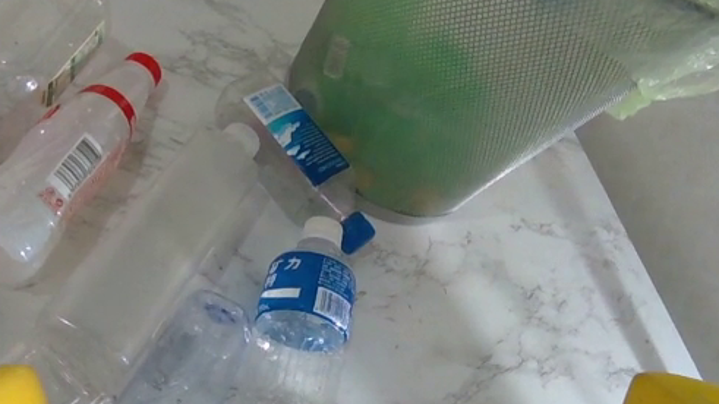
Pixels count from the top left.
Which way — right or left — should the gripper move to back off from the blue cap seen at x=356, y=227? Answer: left
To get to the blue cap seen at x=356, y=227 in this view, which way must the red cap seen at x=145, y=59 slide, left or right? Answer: right
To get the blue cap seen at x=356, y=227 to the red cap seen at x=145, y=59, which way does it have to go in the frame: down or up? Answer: up
